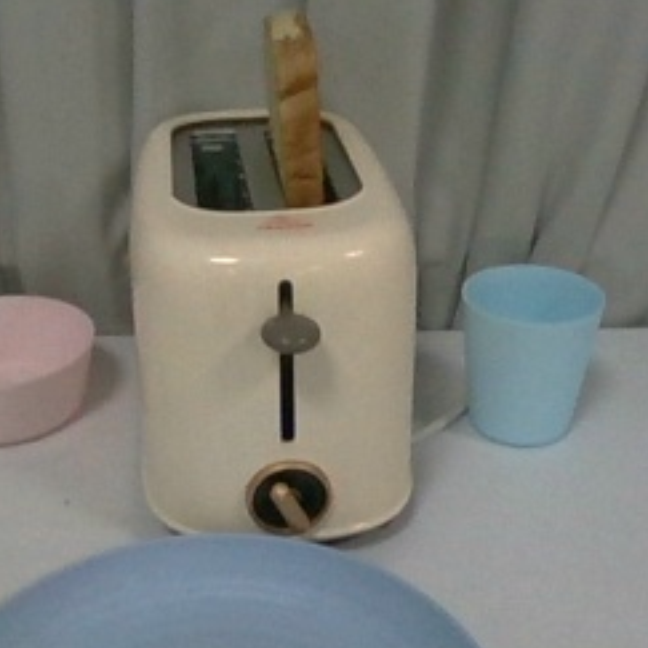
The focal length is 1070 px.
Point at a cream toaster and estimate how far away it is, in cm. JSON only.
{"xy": [270, 310], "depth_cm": 44.9}
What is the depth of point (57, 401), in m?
0.62
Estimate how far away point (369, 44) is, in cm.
58.2
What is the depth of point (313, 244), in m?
0.45
